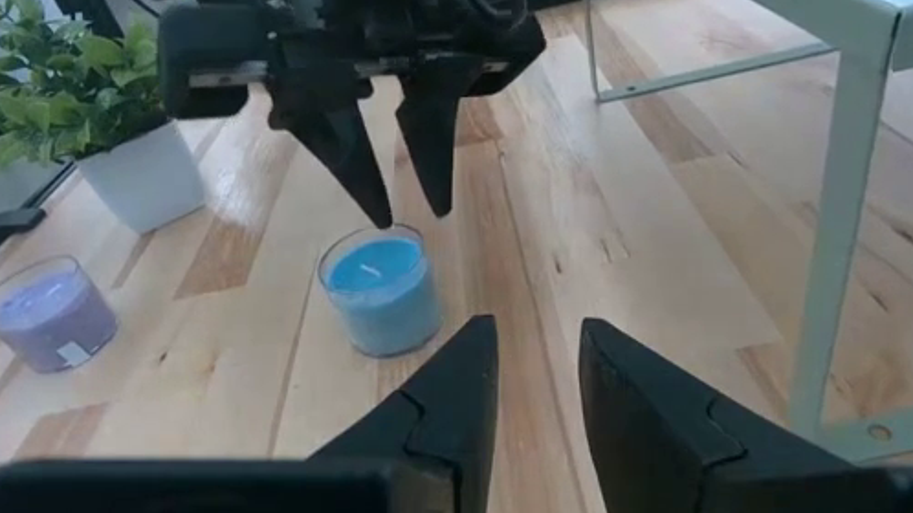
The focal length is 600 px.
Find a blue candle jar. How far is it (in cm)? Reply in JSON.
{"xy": [384, 290], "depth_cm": 26.5}
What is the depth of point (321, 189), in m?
0.435
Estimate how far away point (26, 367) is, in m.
0.334
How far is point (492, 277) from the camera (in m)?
0.318
